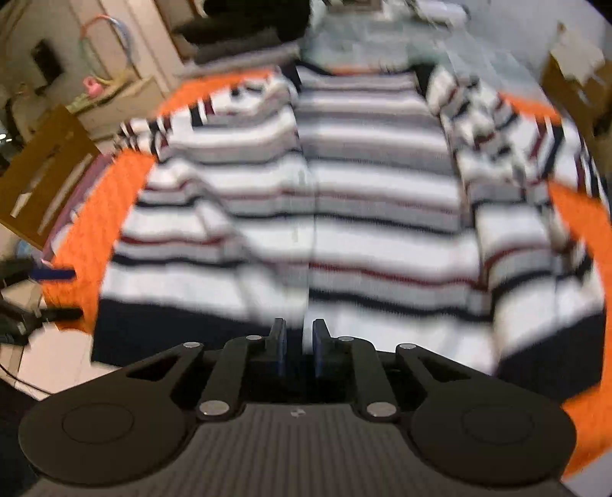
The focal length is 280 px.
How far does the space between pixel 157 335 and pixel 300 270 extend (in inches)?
5.67

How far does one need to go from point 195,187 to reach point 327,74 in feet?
0.997

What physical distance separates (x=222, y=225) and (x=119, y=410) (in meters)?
0.243

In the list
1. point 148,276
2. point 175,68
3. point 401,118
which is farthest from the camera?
point 175,68

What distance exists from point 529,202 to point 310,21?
59.7cm

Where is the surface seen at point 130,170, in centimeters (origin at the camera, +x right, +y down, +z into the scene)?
(-28.6, -14.8, 40.4)

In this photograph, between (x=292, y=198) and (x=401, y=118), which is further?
(x=401, y=118)

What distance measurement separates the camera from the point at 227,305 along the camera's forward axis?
23.4cm

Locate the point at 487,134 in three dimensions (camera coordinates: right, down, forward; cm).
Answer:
(22.4, -14.8, 26.4)

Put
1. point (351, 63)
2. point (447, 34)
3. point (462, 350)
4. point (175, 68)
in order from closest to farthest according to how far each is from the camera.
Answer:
point (462, 350) → point (351, 63) → point (447, 34) → point (175, 68)

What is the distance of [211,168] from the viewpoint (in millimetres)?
336

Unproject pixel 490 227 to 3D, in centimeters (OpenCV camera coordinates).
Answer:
(16.6, -2.7, 20.8)

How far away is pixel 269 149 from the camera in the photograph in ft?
1.073

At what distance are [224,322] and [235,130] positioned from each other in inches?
10.96

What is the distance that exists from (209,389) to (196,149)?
0.370 meters

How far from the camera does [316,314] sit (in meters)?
0.221

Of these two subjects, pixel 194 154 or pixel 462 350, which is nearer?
pixel 462 350

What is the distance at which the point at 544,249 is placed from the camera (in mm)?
182

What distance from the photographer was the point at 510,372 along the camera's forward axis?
0.495 feet

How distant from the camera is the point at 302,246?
10.10 inches

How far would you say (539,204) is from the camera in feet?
0.688

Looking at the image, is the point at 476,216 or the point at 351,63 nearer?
the point at 476,216

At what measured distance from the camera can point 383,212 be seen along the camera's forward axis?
0.852ft
